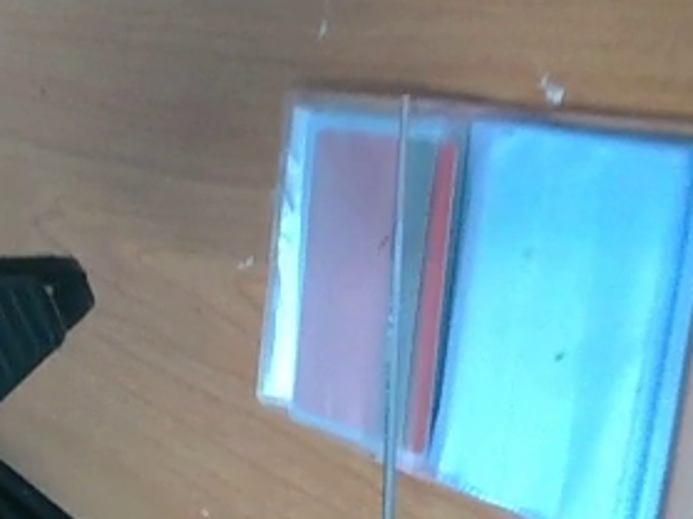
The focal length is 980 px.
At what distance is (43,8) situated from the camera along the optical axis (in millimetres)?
439

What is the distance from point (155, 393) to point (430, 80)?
0.173 meters

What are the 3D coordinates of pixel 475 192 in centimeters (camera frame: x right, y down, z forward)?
(3.3, -1.7, 24.9)

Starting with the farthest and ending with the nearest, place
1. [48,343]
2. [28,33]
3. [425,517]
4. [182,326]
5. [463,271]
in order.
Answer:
[28,33] > [182,326] > [425,517] > [463,271] > [48,343]

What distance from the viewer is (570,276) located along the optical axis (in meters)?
0.230

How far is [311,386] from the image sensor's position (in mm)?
294

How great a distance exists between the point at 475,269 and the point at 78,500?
0.814 feet

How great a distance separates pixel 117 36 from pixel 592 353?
9.89 inches

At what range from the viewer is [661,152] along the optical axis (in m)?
0.213

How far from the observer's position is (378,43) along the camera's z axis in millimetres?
290

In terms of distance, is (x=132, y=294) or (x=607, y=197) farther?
(x=132, y=294)

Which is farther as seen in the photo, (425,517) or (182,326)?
(182,326)

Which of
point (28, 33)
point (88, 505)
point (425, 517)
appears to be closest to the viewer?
point (425, 517)

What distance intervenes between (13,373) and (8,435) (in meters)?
0.293

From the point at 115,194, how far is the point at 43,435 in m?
0.124

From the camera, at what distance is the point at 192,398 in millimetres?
358

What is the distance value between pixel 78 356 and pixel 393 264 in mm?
206

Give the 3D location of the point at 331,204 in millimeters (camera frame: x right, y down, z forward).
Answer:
(-4, -16, 286)

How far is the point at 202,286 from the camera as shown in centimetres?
35.4

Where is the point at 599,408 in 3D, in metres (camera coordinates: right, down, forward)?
(0.059, 0.035, 0.224)

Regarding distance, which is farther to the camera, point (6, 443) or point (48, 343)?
point (6, 443)

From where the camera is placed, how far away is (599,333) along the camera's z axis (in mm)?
224

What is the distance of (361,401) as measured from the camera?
0.278 meters
